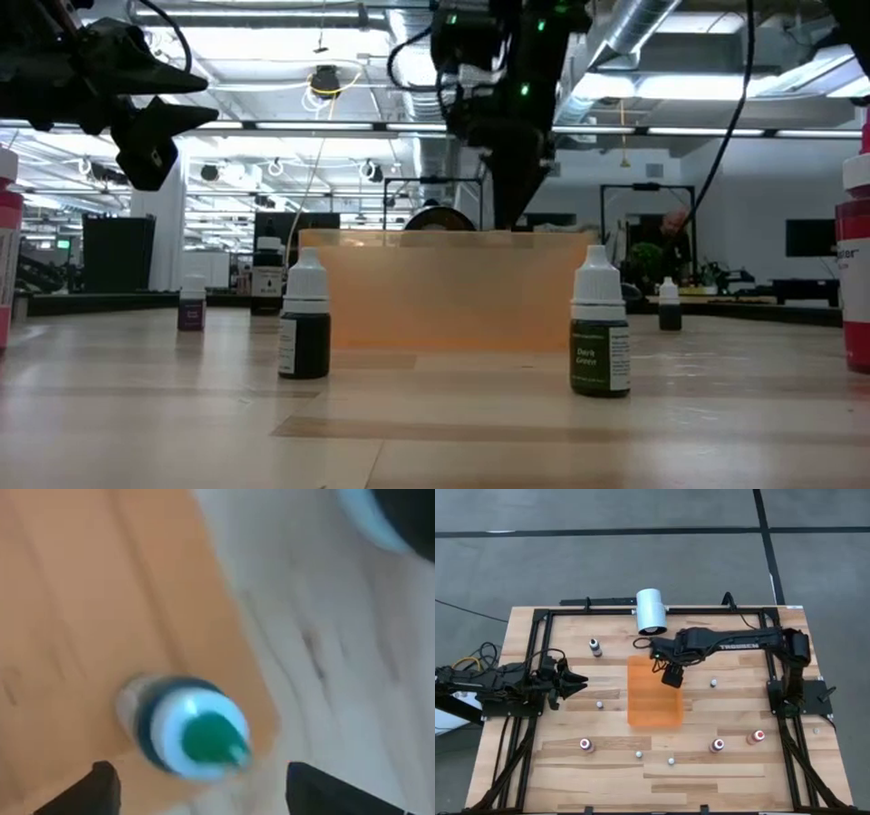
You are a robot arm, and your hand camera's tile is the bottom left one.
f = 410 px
gripper-frame in-plane fingertip move to the green cap located at column 195, row 730 = 2 millimeters to the left; 8 millimeters up
gripper approach offset of the green cap located at column 195, row 730 = 11 millimeters
